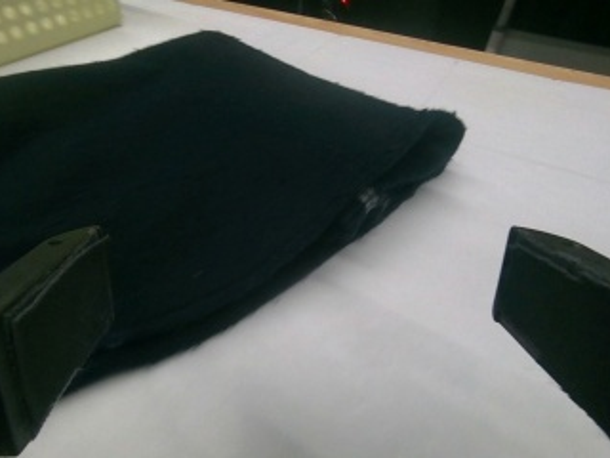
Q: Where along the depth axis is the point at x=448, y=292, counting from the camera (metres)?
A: 0.183
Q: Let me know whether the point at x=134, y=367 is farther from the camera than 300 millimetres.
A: nope
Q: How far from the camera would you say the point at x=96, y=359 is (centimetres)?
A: 14.3
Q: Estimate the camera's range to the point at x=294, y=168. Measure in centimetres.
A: 20.5
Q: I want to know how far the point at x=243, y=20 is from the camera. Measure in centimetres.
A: 45.3
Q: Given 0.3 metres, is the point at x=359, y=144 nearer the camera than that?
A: yep
